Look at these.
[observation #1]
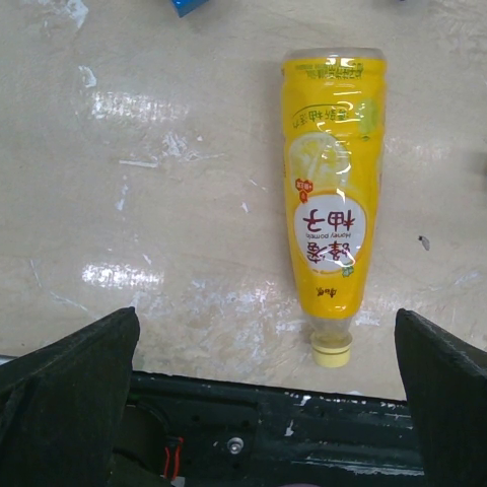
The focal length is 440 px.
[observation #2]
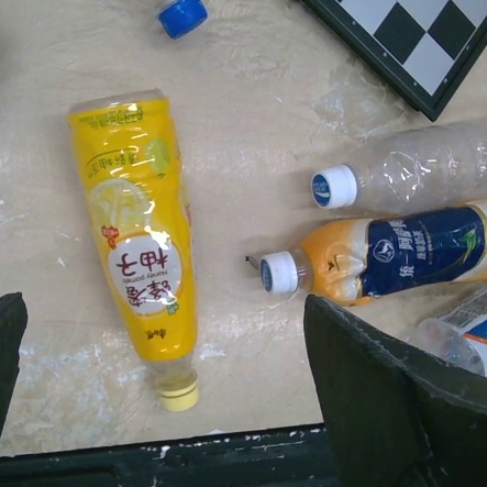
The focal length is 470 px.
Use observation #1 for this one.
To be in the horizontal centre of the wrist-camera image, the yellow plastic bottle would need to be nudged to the left.
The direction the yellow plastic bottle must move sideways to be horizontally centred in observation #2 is right.
